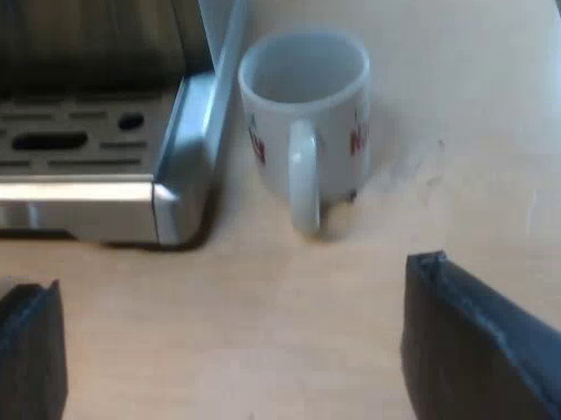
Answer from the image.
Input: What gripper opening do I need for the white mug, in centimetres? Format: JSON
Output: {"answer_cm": 7.5}
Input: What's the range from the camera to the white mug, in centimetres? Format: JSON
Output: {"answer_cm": 40.0}
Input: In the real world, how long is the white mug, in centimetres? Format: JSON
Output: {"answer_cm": 12.7}
